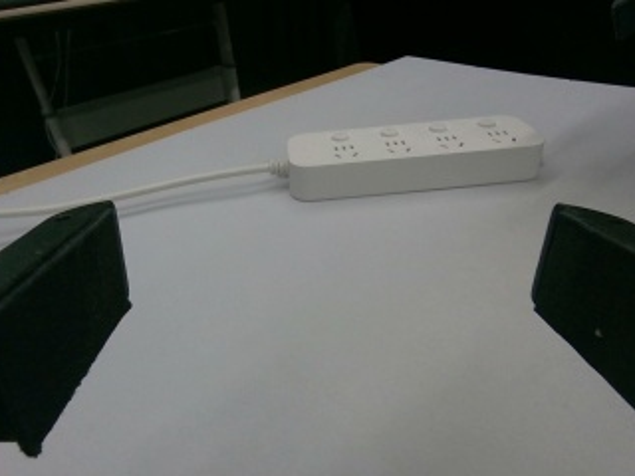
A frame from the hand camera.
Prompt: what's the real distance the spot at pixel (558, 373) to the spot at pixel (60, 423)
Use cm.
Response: 23.2 cm

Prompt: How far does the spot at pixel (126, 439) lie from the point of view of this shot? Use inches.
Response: 7.3 in

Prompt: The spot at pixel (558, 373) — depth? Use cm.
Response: 20.2 cm

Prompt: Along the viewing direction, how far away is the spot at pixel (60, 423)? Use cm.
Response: 19.4 cm

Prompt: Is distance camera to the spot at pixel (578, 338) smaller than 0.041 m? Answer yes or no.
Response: no

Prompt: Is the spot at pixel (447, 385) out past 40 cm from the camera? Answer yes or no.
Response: no

